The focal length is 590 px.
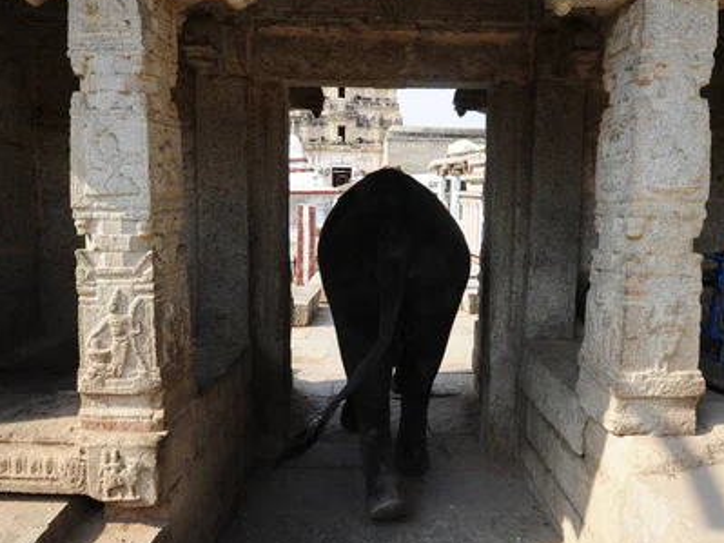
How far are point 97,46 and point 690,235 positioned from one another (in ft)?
8.31

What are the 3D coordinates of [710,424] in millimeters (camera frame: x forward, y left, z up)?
(2621, -1572, -684)

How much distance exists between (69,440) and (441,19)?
122 inches

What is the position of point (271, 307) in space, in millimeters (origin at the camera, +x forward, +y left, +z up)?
(4207, 637, -251)

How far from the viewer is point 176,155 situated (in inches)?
105

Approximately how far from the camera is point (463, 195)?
1319cm

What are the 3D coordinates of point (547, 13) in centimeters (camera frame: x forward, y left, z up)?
(355, -115, 161)

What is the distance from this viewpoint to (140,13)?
233 cm

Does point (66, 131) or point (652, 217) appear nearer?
point (652, 217)

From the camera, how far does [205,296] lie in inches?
160

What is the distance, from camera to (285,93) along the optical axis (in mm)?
4066

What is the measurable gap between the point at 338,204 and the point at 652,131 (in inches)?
91.7

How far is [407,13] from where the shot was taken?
11.9 ft

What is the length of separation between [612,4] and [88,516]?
125 inches

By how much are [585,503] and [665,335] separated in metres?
0.95

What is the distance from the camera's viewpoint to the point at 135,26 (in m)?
2.33

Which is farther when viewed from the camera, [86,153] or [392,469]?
[392,469]

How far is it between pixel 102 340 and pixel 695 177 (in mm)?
2523

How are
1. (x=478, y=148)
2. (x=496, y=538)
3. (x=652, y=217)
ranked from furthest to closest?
(x=478, y=148) > (x=496, y=538) > (x=652, y=217)

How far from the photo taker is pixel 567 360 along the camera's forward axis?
3481 mm

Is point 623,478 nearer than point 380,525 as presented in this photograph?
Yes

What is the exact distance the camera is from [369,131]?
103 ft

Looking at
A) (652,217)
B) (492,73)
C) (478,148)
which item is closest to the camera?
(652,217)
